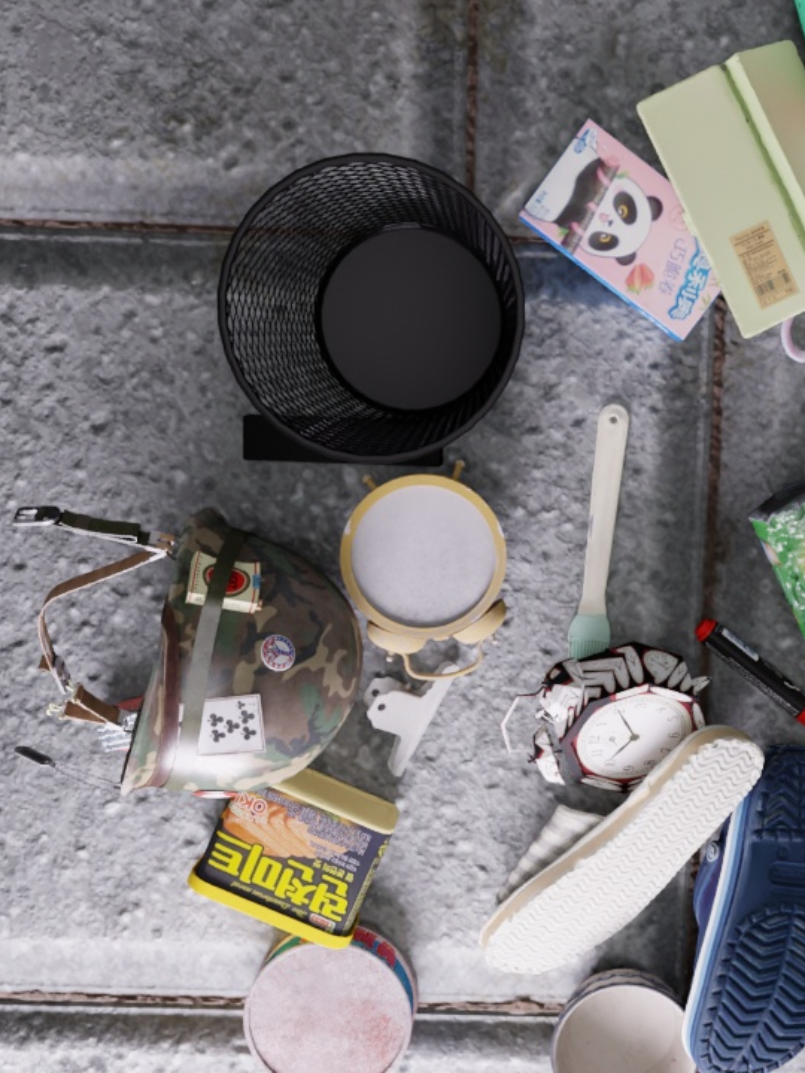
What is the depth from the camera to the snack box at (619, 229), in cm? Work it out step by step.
Edge pixels: (550, 169), (718, 296)
Real size parallel to the image plane ≈ 15.5 cm
Size in pixels = √((718 − 550)² + (296 − 169)²) = 211 px
Focal length ≈ 1370 px
Distance from the camera = focal length × real size ÷ size in pixels = 1370 × 15.5 ÷ 211 = 100.6 cm
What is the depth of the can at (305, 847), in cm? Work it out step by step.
Edge pixels: (219, 816), (371, 881)
Real size parallel to the image plane ≈ 12.6 cm
Size in pixels = √((371 − 219)² + (881 − 816)²) = 165 px
Distance from the camera = focal length × real size ÷ size in pixels = 1370 × 12.6 ÷ 165 = 104.6 cm
